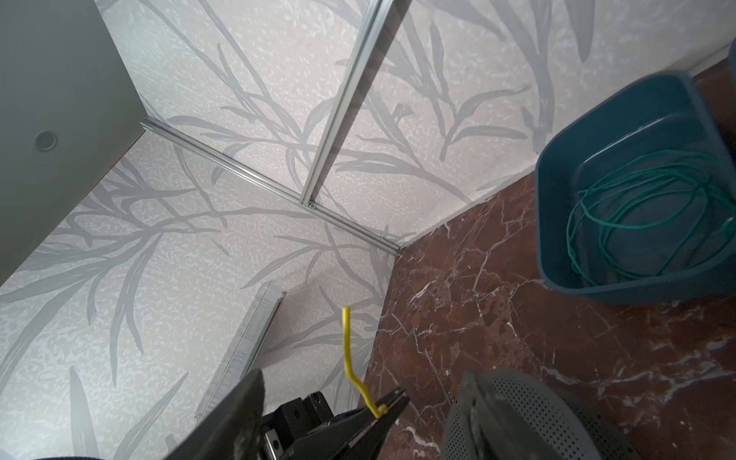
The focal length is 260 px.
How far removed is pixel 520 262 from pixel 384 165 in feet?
1.272

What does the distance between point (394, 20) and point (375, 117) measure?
18.1 cm

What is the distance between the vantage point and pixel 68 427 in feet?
1.936

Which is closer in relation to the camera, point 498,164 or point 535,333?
point 535,333

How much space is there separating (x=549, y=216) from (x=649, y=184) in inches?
4.08

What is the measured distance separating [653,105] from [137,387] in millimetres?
1102

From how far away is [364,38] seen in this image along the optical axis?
0.410m

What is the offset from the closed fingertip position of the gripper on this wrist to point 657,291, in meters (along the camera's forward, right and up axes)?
(0.141, 0.273, 0.000)

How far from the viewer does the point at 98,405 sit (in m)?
0.617

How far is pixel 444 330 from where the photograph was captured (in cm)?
54.8

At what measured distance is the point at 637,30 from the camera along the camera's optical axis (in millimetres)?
335

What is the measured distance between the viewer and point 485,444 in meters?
0.078

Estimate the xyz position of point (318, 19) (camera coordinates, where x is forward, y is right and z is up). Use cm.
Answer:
(44.9, -7.0, 34.5)

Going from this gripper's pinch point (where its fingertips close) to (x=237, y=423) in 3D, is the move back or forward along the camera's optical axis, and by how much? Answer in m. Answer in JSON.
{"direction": "back", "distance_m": 0.020}

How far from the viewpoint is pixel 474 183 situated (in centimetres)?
63.2

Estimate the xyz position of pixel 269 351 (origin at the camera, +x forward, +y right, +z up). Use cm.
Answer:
(78.0, -26.7, -33.8)

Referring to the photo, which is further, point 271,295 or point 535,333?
point 271,295

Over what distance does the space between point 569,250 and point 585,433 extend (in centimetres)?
18.6

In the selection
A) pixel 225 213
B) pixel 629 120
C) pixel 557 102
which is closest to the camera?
pixel 629 120

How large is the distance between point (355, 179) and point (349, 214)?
0.628 feet

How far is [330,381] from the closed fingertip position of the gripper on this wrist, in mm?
822

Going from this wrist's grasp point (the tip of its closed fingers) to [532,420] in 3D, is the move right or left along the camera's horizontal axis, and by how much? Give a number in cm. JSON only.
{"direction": "right", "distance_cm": 17.6}

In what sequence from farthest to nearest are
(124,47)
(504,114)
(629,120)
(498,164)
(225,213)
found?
(225,213) → (124,47) → (498,164) → (504,114) → (629,120)

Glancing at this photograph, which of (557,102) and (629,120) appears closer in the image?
(629,120)

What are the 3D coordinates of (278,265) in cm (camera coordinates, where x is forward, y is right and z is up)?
(86.6, -26.9, -10.4)

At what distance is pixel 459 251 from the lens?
0.614m

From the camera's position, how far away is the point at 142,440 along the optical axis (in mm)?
627
